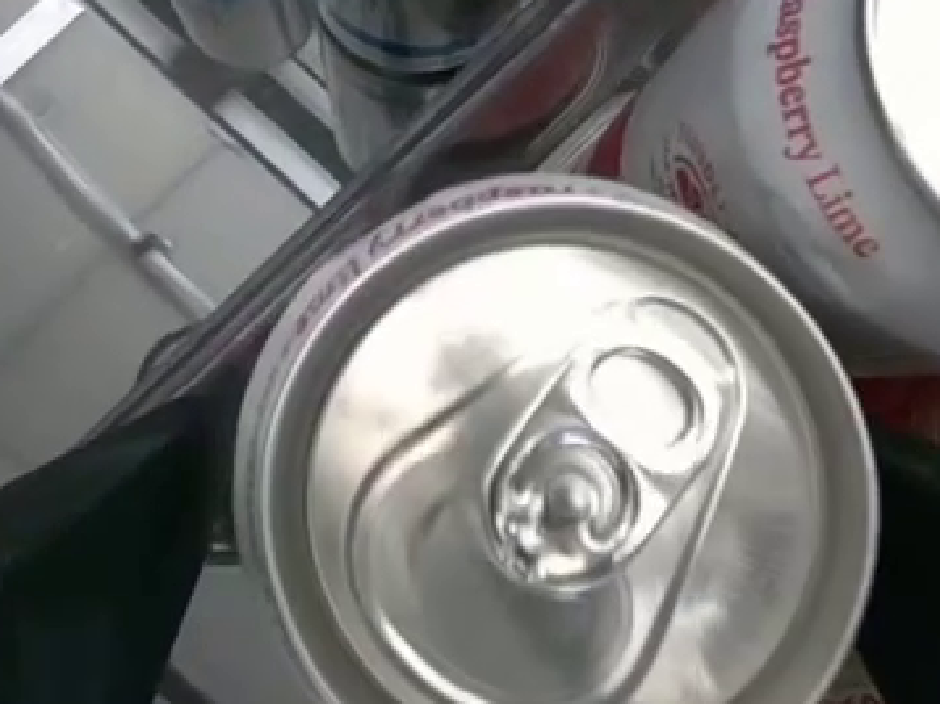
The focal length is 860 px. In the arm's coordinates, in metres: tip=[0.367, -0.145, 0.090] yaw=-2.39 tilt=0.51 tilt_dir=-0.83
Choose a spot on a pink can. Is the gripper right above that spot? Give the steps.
Pink can: pixel (560, 466)
Where the gripper would land: (507, 421)
Offset right in the image ≈ 0.002 m
Offset up in the image ≈ -0.003 m
Image right, in the arm's axes = (cos(yaw), sin(yaw)) = (cos(-2.39), sin(-2.39)) = (-0.731, -0.683)
Image up, in the arm's axes = (-sin(yaw), cos(yaw)) = (0.683, -0.731)
Move = offset right * image right + offset up * image up = 0.002 * (-0.731, -0.683) + (-0.003) * (0.683, -0.731) = (-0.004, 0.001) m
New position = tip + move = (0.367, -0.145) + (-0.004, 0.001) = (0.363, -0.144) m
Distance to move = sqrt((-0.004)^2 + 0.001^2) = 0.004 m
Lined up (within 0.02 m)? 0.004 < 0.02, so yes
